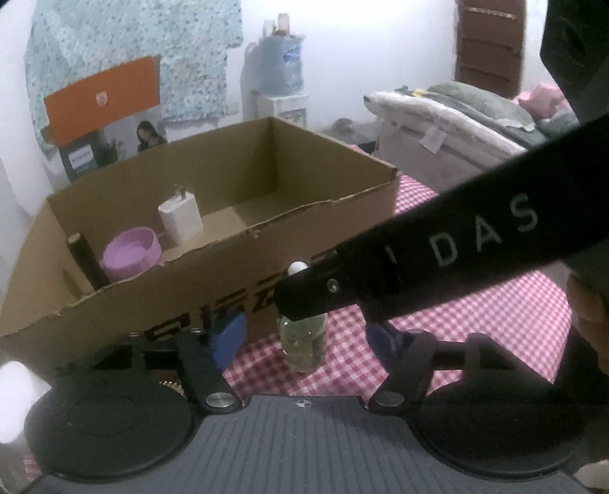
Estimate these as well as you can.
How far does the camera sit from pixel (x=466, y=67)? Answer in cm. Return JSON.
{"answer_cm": 209.3}
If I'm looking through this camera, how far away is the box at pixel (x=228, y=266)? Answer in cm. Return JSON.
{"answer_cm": 15.3}
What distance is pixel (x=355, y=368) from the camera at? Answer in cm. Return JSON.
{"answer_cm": 19.6}
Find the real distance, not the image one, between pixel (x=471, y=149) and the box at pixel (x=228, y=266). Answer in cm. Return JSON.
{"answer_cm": 57.0}
